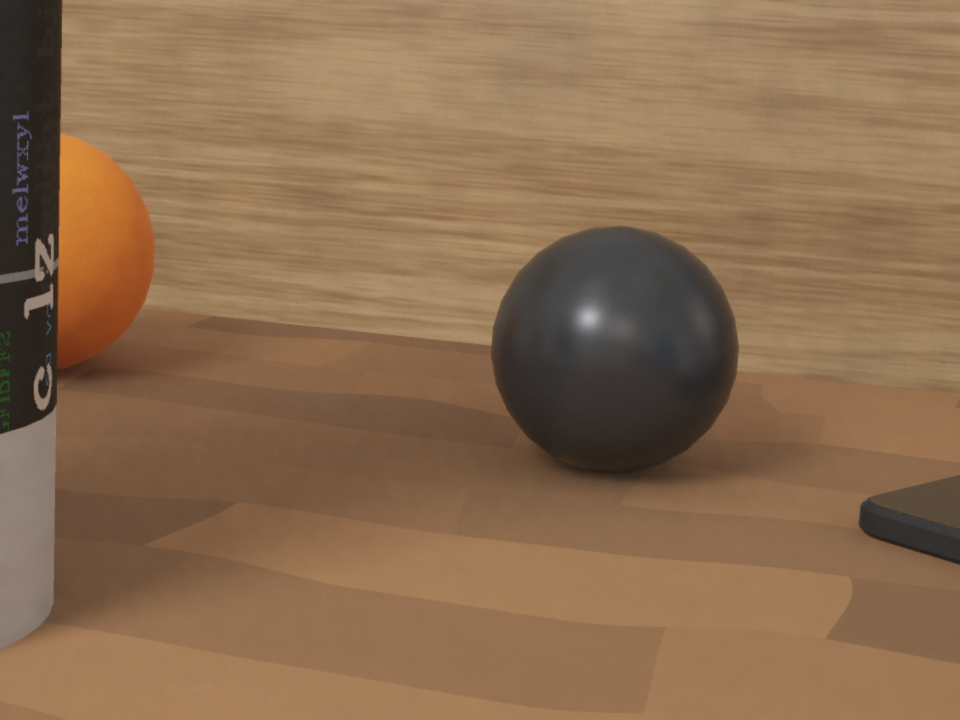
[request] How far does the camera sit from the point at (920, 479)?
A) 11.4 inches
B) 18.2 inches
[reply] B
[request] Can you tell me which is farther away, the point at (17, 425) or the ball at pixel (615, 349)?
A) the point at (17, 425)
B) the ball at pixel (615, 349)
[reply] B
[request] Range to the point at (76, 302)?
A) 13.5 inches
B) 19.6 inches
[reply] B
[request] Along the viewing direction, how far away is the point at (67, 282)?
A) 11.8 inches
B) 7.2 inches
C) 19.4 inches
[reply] C
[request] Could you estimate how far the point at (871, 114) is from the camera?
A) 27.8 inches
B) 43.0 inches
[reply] A
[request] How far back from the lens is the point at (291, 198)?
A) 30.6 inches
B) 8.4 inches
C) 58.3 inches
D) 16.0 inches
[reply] A
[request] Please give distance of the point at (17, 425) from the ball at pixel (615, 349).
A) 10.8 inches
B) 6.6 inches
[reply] B
